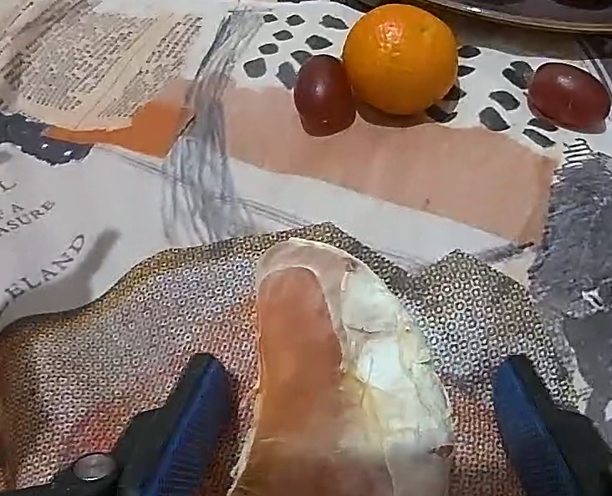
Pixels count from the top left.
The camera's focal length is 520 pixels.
real distance the peeled pomelo wedge at column 339, row 464 to pixel column 353, row 409 ... 11 mm.
farther from camera (pixel column 301, row 375 vs pixel column 53, row 144) ... Pixel column 53, row 144.
Euclidean distance pixel column 215, row 221 to pixel column 150, row 210 ... 24 mm.
depth reading for the peeled pomelo wedge at column 339, row 464 ... 92 mm.
depth to pixel column 533, row 198 ... 136 mm.
